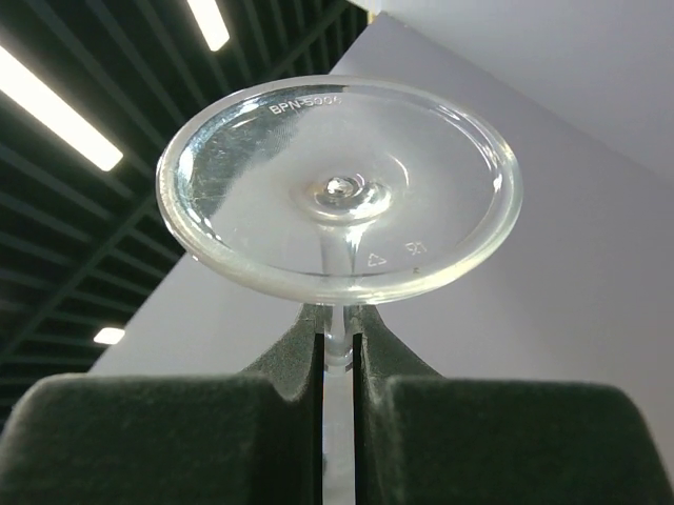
The distance between the lens and the spot at pixel column 289, row 49 is 99.2 inches.
The photo places the spot at pixel column 428, row 45 at a depth of 28.9 inches.
Of the spot at pixel column 114, row 49 and the spot at pixel column 613, row 33, the more remote from the camera is the spot at pixel column 114, row 49.
Measured point to point, the spot at pixel column 413, row 284 and the spot at pixel column 646, row 349 are 26.6 inches apart.
The distance between the lens and the spot at pixel column 413, row 284 is 2.7 inches.
The spot at pixel column 79, row 209 appears at a camera distance of 79.0 inches.
